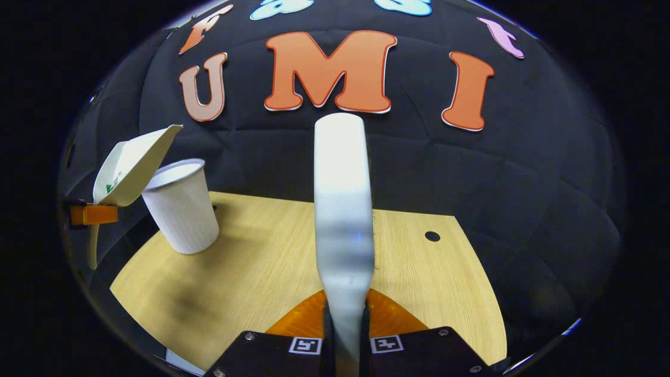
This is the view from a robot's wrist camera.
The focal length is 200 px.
Operator: Looking at this photo, what's the depth of pixel (325,165) (cm)? Answer in JSON.
Robot: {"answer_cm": 12.1}
Operator: How far does the camera sit from pixel (264,132) (cm)? Answer in JSON.
Robot: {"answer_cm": 47.9}
Operator: What depth would a depth sensor at the camera report for pixel (228,136) (cm)? Answer in JSON.
Robot: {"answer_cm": 47.8}
